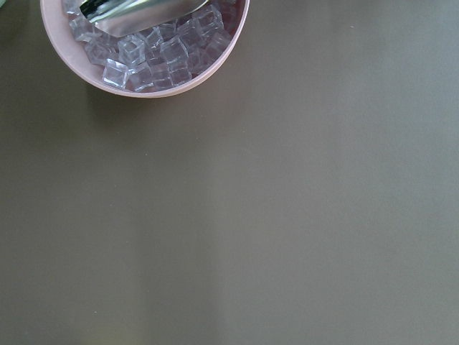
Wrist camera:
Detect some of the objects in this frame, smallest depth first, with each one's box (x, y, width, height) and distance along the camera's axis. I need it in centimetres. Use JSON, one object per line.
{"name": "pink bowl", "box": [40, 0, 210, 98], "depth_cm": 33.2}
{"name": "clear ice cube", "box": [205, 32, 25, 31], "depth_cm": 33.7}
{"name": "clear ice cube", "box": [192, 4, 32, 35], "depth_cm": 33.9}
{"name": "clear ice cube", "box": [177, 19, 28, 33], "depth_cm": 34.5}
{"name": "clear ice cube", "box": [136, 27, 28, 23], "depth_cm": 34.5}
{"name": "clear ice cube", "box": [157, 22, 19, 20], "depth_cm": 34.6}
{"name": "clear ice cube", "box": [187, 49, 23, 26], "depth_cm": 34.7}
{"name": "clear ice cube", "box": [160, 36, 28, 27], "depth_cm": 34.8}
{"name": "clear ice cube", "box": [103, 58, 26, 32], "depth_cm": 34.8}
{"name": "clear ice cube", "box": [219, 4, 18, 28], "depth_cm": 34.8}
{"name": "clear ice cube", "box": [69, 15, 33, 27], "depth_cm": 34.9}
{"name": "clear ice cube", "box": [118, 35, 28, 33], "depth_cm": 35.0}
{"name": "clear ice cube", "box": [168, 61, 24, 25], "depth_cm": 35.0}
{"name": "clear ice cube", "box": [146, 48, 18, 18], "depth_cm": 35.1}
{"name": "clear ice cube", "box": [98, 32, 22, 20], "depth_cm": 35.2}
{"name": "clear ice cube", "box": [151, 63, 23, 28], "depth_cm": 35.4}
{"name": "clear ice cube", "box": [128, 62, 25, 30], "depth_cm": 35.6}
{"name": "clear ice cube", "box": [84, 40, 31, 25], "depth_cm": 35.6}

